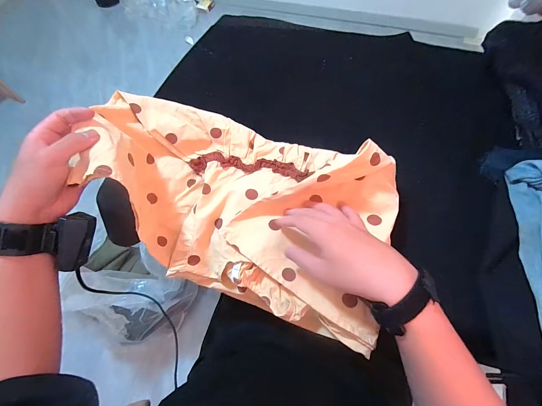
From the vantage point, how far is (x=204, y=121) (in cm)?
41.3

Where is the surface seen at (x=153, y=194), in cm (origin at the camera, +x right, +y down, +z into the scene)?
(-19.7, -1.4, 41.4)

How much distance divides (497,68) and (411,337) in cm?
55.4

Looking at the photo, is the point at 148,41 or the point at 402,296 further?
the point at 148,41

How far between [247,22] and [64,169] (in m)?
0.589

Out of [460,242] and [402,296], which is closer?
[402,296]

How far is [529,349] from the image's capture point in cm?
29.4

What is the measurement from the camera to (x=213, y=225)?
0.394 metres

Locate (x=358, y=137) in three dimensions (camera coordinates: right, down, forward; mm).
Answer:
(264, -200, 748)

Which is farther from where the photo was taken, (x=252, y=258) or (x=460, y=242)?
(x=460, y=242)

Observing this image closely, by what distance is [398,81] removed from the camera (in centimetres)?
64.5

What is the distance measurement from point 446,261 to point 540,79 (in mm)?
330

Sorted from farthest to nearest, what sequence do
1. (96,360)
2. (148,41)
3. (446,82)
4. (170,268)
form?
(148,41) > (96,360) > (446,82) > (170,268)

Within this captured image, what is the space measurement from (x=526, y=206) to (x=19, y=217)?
631 millimetres

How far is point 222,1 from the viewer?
80.60 inches

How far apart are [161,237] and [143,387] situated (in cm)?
88.1

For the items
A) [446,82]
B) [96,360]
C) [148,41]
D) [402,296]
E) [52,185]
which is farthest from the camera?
[148,41]

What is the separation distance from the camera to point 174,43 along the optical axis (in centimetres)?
184.0

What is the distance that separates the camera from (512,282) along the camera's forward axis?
327 millimetres

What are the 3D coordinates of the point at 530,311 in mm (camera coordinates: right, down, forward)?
(316, 132, 301)

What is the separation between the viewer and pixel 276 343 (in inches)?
17.89

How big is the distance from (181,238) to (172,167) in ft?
0.418

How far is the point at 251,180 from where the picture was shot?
402 millimetres
